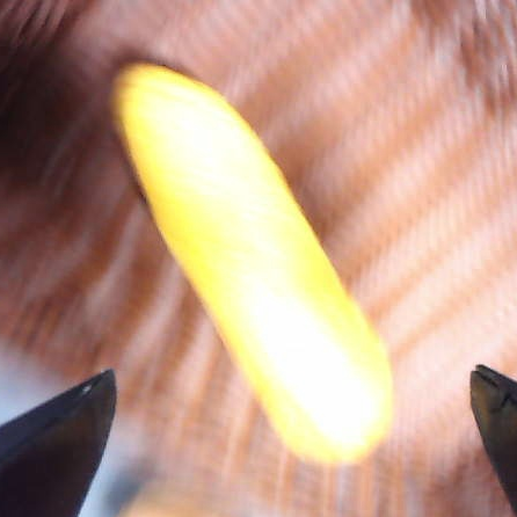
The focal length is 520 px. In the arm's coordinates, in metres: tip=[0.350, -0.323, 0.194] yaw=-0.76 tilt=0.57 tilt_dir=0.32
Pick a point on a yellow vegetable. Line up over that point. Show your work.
Yellow vegetable: at (311, 356)
Going straight down, the gripper lands at: (243, 374)
Offset right in the picture ≈ 0.024 m
Offset up in the picture ≈ 0.007 m
Picture right, in the arm's axes = (cos(yaw), sin(yaw)) = (cos(-0.76), sin(-0.76)) = (0.725, -0.689)
Picture up, in the arm's axes = (-sin(yaw), cos(yaw)) = (0.689, 0.725)
Move = offset right * picture right + offset up * picture up = 0.024 * (0.725, -0.689) + 0.007 * (0.689, 0.725) = (0.022, -0.011) m
New position = tip + move = (0.350, -0.323) + (0.022, -0.011) = (0.372, -0.334) m
Length of the move = sqrt(0.022^2 + (-0.011)^2) = 0.025 m
Lined up before the move (within 0.02 m)? 0.025 >= 0.02, so no
